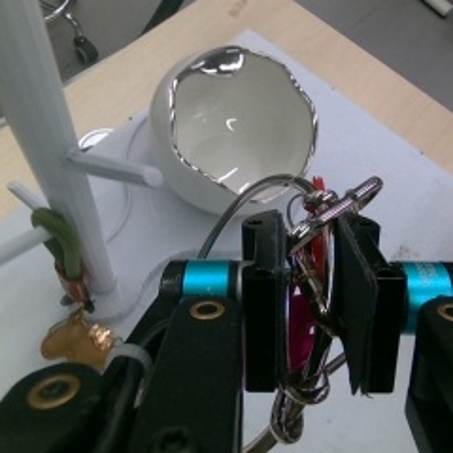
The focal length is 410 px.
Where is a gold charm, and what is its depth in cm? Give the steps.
Location: (78, 340)
Opposite edges: (50, 331), (111, 344)
Size in the image = sqrt((111 - 50)^2 + (344 - 331)^2) = 62 px
Actual size ≈ 4.2 cm
Depth = focal length * actual size / size in the image = 410 * 4.2 / 62 = 27.8 cm
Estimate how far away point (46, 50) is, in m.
0.120
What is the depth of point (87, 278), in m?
0.258
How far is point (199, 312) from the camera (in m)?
0.071
